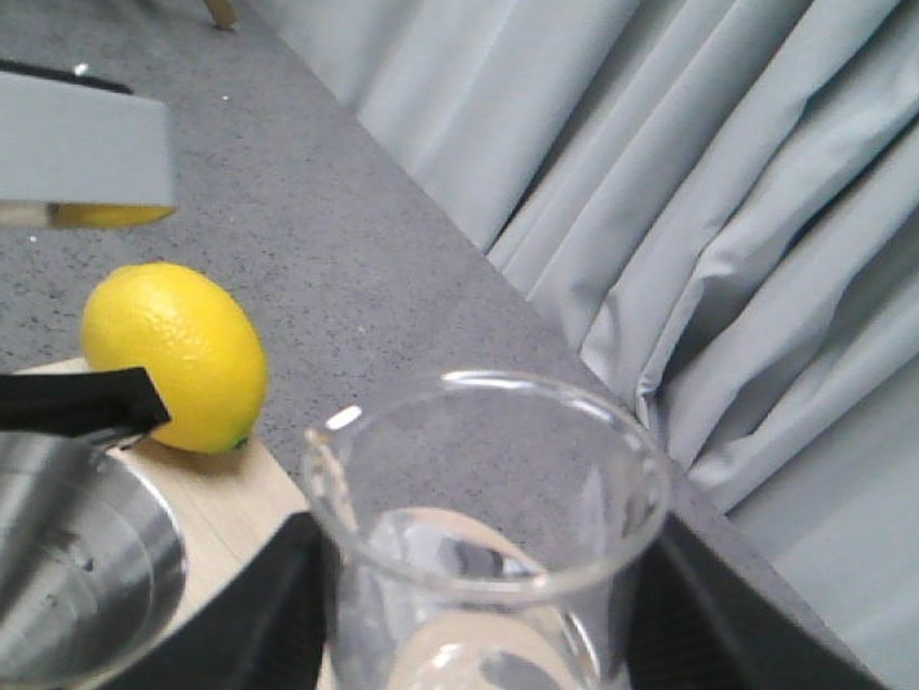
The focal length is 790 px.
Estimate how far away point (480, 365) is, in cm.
56.2
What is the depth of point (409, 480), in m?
0.128
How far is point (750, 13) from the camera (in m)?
0.516
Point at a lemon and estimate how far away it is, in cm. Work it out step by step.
Position in the image: (158, 316)
Edge pixels: (110, 276), (250, 430)
Span in pixels = sqrt((250 - 110)**2 + (430 - 276)**2) = 208 px
Actual span ~ 8.3 cm
Depth = focal length * actual span / span in pixels = 790 * 8.3 / 208 = 31.5 cm
